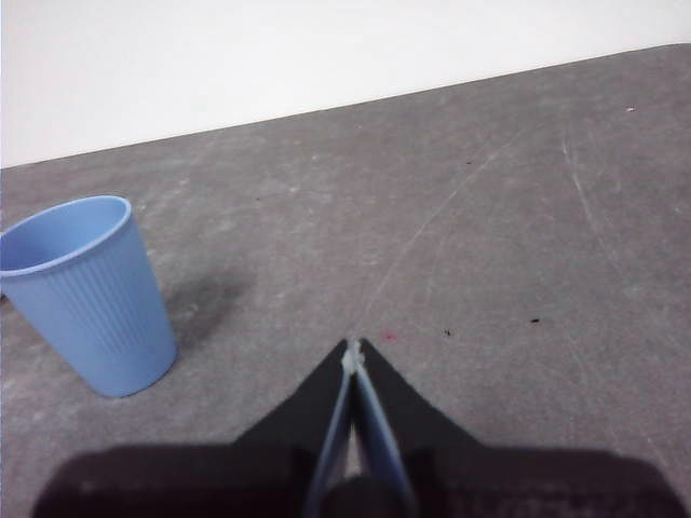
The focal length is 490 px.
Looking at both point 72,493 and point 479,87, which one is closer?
point 72,493

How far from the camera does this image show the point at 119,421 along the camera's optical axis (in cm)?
29.0

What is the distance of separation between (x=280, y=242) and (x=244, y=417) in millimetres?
185

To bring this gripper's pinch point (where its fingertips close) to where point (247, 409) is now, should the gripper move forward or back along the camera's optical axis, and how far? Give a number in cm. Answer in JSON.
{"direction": "forward", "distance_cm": 14.6}

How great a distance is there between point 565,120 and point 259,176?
0.344m

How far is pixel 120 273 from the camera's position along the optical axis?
268mm

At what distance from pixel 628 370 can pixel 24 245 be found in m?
0.345

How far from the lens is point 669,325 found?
272 mm

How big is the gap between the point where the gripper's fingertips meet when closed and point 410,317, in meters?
0.186

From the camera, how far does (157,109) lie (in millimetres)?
735

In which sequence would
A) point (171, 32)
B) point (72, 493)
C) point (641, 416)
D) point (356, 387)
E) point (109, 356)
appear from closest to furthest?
point (72, 493), point (356, 387), point (641, 416), point (109, 356), point (171, 32)

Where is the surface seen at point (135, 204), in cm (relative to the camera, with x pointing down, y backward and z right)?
(-6.0, -55.7, -24.9)

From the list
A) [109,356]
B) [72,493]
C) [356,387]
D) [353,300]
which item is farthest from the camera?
[353,300]

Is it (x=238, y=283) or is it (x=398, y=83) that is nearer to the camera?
(x=238, y=283)

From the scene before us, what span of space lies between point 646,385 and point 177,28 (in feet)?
2.270

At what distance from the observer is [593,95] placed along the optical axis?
1.892 ft

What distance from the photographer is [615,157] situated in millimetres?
441

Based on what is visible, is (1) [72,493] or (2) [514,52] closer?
(1) [72,493]

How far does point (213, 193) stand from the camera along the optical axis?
54.4 cm

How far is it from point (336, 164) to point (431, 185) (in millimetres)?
131

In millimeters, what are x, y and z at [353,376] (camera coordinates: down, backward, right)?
(27, -112, 0)

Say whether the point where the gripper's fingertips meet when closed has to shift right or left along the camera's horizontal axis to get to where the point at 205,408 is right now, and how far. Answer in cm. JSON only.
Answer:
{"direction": "left", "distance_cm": 8.7}

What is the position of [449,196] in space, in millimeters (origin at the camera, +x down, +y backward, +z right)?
(-55, -439, 86)

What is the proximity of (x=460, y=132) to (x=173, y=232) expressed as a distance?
33.3cm

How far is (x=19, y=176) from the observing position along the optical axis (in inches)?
28.84

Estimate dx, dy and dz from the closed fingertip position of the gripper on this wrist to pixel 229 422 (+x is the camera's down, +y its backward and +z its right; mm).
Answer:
(67, -140, -70)

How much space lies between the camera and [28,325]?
0.394 metres
